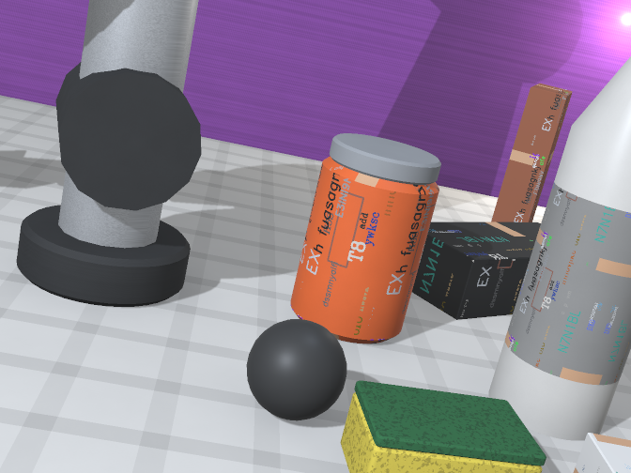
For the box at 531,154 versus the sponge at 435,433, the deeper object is the box.
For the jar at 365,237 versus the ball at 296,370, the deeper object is the jar.
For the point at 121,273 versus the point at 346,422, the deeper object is the point at 121,273.
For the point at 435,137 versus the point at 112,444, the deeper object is the point at 435,137.
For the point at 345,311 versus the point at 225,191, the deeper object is the point at 225,191.
